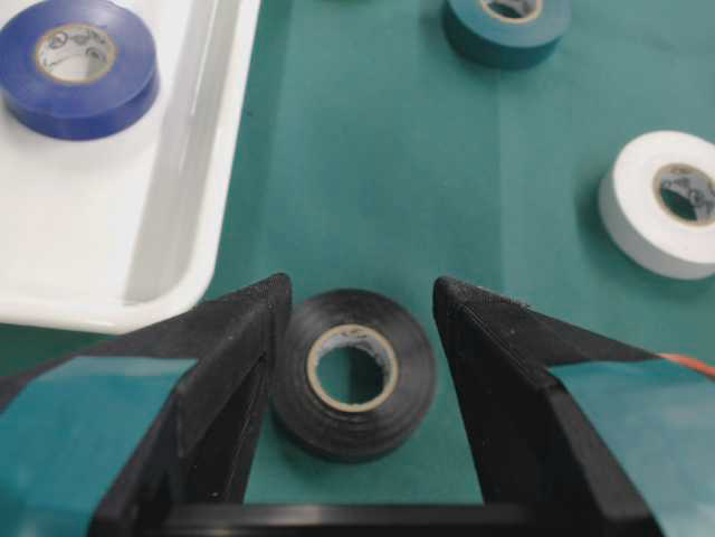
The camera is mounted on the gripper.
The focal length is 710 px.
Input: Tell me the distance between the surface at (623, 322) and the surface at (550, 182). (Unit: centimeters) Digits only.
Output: 8
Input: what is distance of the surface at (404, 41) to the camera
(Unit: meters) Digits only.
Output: 0.39
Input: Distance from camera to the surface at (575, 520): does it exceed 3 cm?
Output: yes
